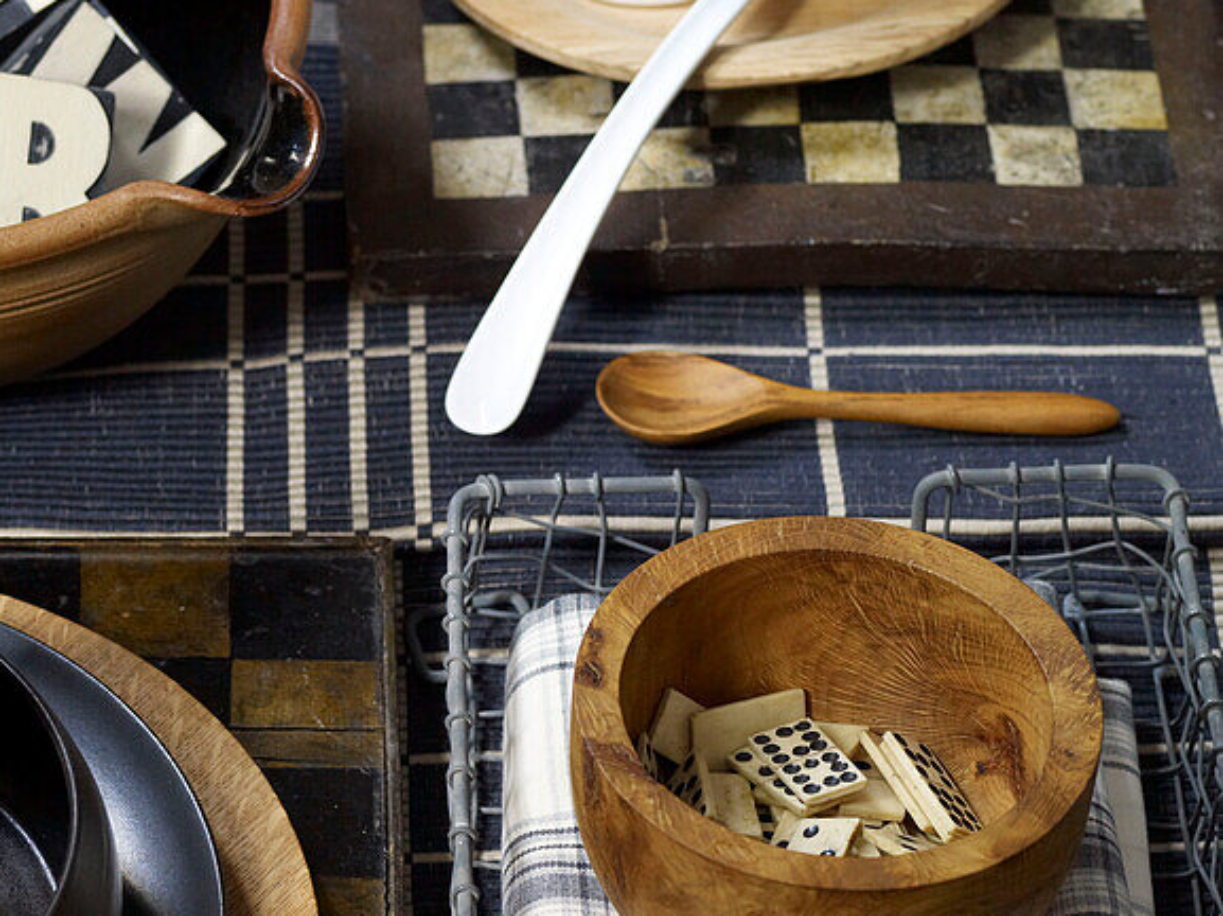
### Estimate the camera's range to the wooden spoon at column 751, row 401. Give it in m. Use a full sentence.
Relative to the camera, the wooden spoon at column 751, row 401 sits at a depth of 1.22 metres.

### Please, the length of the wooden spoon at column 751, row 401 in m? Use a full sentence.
The estimate for the length of the wooden spoon at column 751, row 401 is 0.18 metres.

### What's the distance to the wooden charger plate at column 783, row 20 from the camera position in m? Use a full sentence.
In this image, the depth of the wooden charger plate at column 783, row 20 is roughly 1.30 metres.

